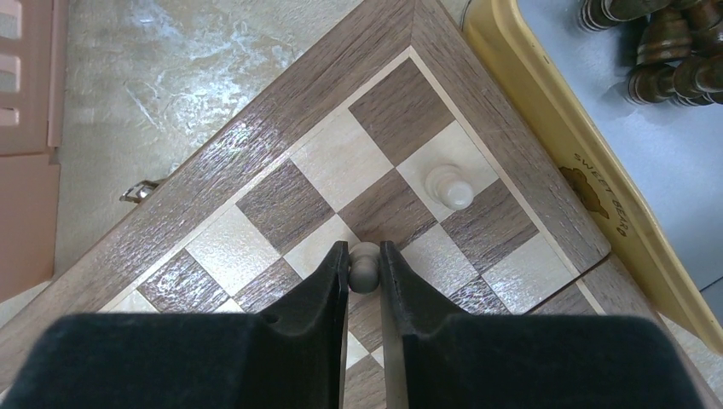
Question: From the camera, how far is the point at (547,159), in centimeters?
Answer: Approximately 14.9 cm

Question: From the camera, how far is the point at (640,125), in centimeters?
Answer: Approximately 16.8 cm

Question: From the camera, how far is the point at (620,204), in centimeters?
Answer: Approximately 13.3 cm

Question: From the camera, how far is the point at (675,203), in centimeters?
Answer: Approximately 17.5 cm

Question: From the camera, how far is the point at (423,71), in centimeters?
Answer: Approximately 14.2 cm

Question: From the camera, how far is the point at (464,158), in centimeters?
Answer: Approximately 14.9 cm

